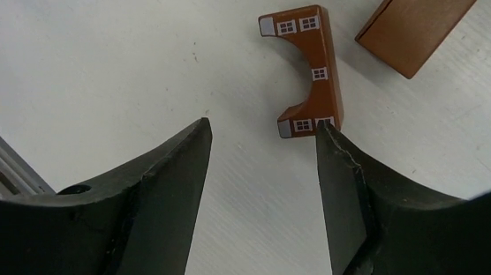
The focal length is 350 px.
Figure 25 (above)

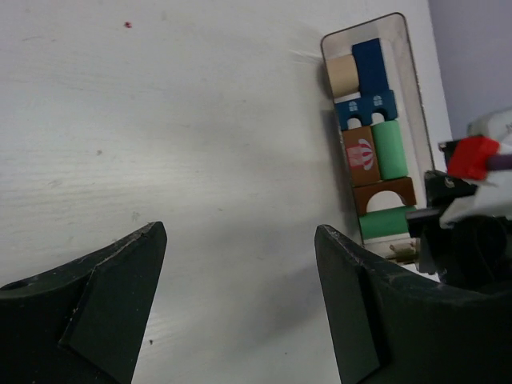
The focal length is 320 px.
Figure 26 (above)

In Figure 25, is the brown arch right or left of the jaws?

right

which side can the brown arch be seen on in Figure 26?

right

